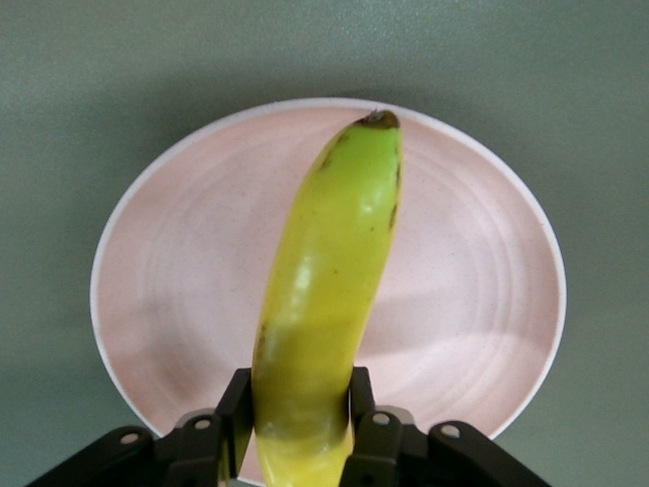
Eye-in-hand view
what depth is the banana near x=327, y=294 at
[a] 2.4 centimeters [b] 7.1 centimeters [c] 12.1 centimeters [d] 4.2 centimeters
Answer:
[c]
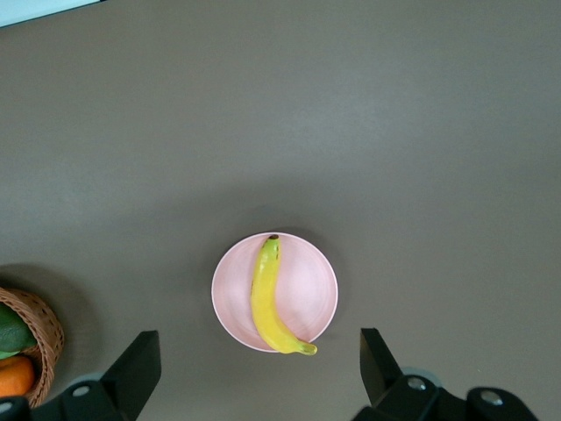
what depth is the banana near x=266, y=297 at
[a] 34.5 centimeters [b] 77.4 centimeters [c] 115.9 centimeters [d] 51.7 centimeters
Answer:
[d]
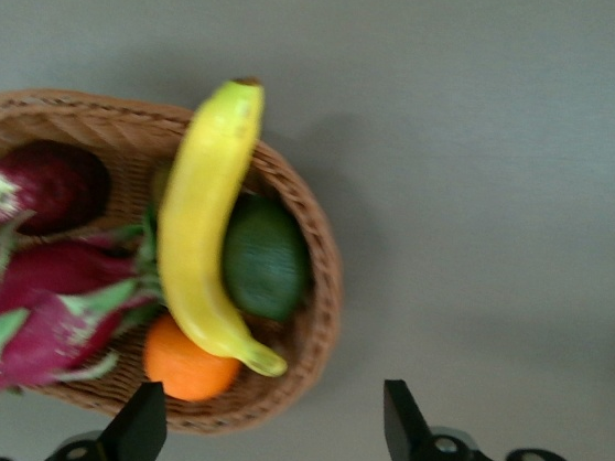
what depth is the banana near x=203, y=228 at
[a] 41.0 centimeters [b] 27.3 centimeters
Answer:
[b]
